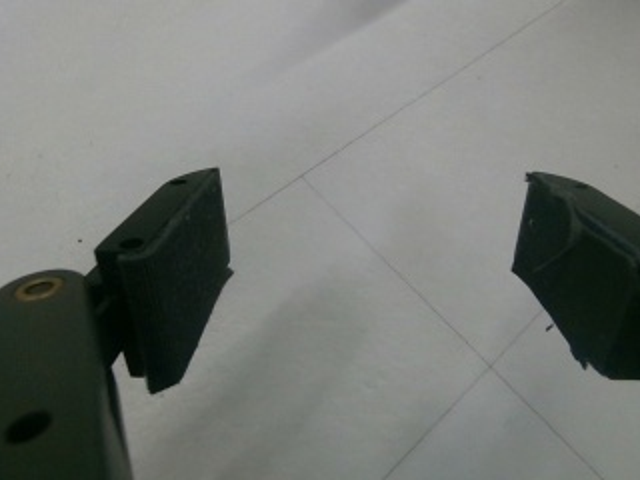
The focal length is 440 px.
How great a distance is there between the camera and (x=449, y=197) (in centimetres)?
15.9

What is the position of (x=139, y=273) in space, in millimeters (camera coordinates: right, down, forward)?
(-31, 6, 76)

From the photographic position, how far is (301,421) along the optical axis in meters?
0.12

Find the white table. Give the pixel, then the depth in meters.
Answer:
(341, 91), 0.185 meters

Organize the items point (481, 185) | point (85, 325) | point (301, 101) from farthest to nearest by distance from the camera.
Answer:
point (301, 101) → point (481, 185) → point (85, 325)

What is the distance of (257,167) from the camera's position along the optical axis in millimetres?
167

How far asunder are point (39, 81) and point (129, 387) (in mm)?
138

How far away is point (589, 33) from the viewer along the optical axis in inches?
7.88

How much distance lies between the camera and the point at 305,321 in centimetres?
13.9

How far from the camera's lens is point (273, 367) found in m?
0.13

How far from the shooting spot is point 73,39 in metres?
0.20

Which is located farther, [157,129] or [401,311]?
[157,129]

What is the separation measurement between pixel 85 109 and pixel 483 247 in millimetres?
165

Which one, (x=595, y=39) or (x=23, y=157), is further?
(x=595, y=39)

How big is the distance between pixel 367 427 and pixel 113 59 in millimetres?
183

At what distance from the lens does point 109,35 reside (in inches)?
7.92

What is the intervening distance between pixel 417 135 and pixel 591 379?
0.347 feet

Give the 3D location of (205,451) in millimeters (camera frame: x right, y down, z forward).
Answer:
(-32, 59, 122)
